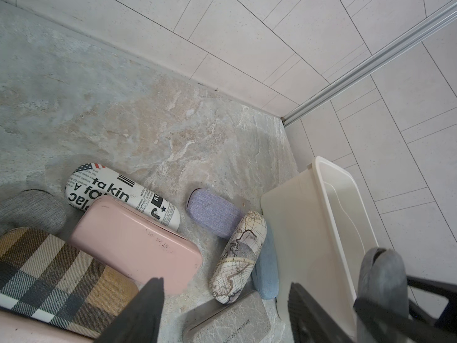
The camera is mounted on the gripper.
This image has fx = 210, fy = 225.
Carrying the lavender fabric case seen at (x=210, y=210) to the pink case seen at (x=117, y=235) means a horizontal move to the left in the frame.
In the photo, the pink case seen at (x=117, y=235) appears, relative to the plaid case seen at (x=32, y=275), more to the right.
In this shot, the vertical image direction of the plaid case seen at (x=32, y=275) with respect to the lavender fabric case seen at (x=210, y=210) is down.
